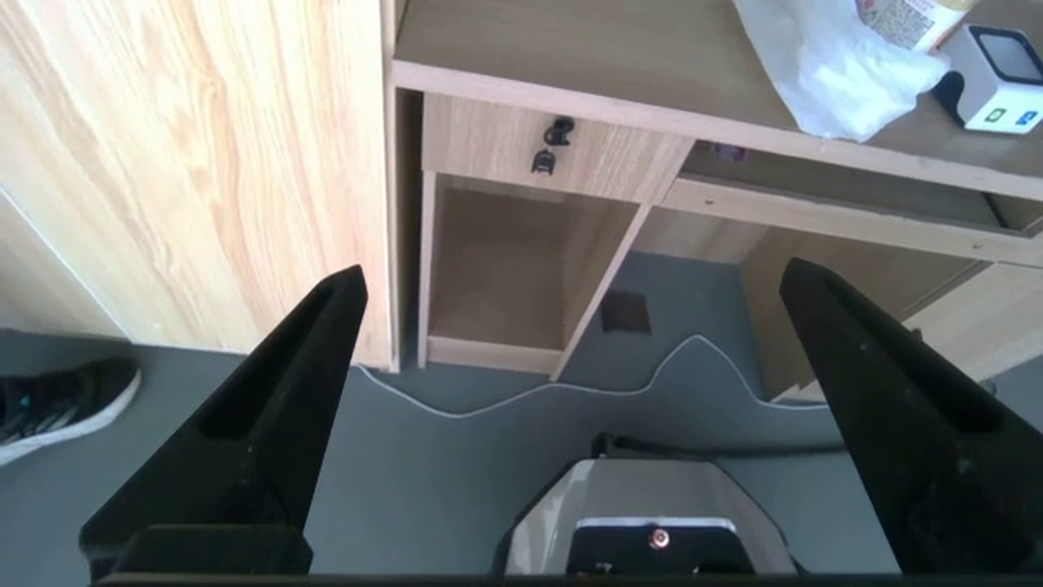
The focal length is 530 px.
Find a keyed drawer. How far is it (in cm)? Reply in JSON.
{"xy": [616, 162], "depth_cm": 61.0}
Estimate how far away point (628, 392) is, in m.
1.148
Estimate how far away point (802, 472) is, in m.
1.130
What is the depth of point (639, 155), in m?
0.601
